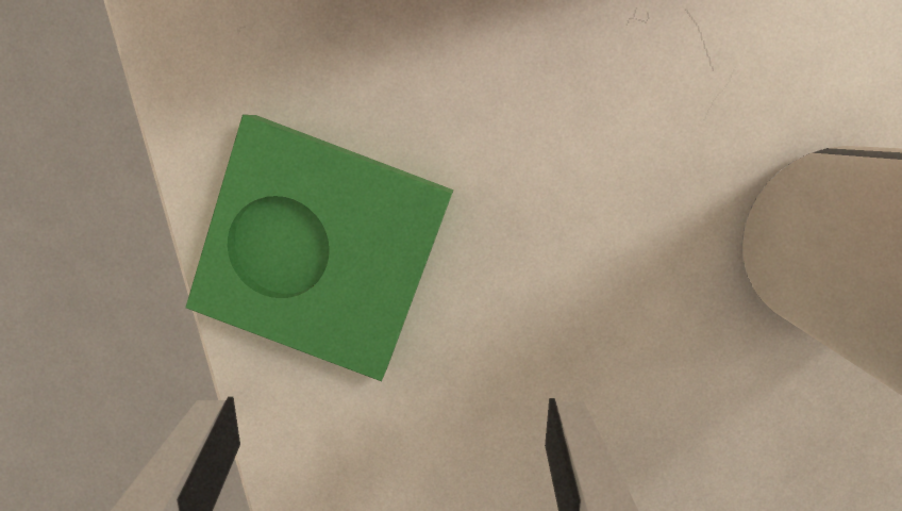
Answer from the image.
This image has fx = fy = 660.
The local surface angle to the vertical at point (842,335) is 0 degrees.
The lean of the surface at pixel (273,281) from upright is 90 degrees.
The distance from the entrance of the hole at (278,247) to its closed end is 0.6 cm.
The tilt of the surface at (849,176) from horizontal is 90 degrees.
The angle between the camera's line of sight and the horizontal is 78 degrees.
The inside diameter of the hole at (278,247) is 3.0 cm.
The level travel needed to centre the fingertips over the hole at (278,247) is 4.9 cm.
